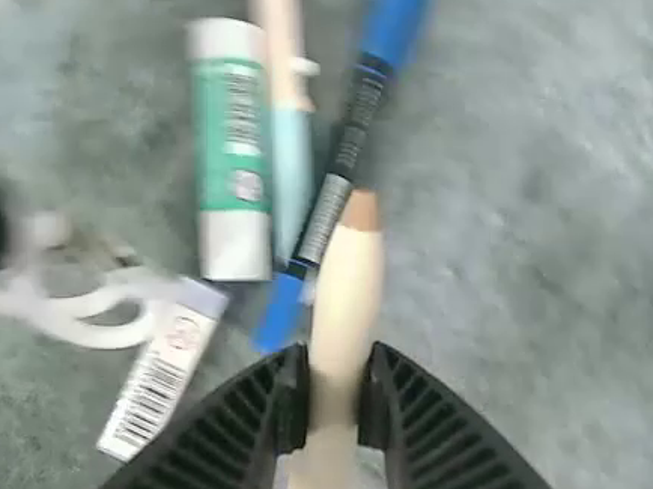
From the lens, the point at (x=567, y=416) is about 21.7 cm away.
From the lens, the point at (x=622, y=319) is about 21.7 cm away.
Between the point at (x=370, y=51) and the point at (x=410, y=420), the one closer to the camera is the point at (x=410, y=420).
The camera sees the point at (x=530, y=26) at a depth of 22.6 cm.
